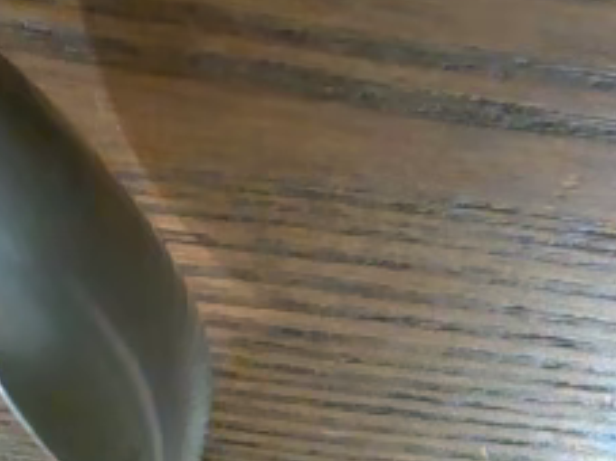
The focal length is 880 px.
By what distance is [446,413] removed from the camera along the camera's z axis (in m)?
0.091

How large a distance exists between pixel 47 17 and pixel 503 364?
0.054 metres

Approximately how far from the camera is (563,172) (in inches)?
3.18

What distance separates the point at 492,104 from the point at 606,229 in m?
0.016

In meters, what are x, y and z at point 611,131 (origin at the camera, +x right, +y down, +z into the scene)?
(0.026, -0.008, 0.080)

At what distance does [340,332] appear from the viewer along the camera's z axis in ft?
0.282

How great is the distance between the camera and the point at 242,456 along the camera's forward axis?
0.091 meters

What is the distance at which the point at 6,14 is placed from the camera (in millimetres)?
72

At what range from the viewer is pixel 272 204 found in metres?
0.080

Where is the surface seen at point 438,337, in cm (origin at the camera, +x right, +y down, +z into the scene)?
(1.2, 1.0, 8.7)

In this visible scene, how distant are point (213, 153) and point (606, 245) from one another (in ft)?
0.120

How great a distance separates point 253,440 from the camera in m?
0.090

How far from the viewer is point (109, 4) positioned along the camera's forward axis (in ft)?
0.236
